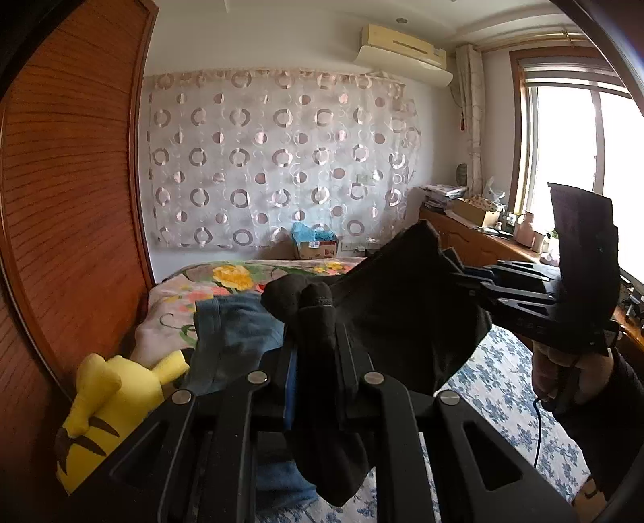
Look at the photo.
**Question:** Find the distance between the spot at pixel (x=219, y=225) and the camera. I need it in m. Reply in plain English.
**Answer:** The spot at pixel (x=219, y=225) sits 1.761 m from the camera.

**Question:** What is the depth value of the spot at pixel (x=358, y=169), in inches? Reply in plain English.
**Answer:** Measured from the camera, the spot at pixel (x=358, y=169) is 70.9 in away.

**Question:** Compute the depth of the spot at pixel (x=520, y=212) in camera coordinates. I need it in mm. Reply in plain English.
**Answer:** The spot at pixel (x=520, y=212) has a depth from the camera of 1362 mm.

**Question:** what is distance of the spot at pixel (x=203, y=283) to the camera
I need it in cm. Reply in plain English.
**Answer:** From where the picture was taken, the spot at pixel (x=203, y=283) is about 96.1 cm away.

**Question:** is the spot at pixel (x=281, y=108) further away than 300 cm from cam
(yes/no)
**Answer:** no

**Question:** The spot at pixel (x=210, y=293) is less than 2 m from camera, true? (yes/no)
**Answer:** yes

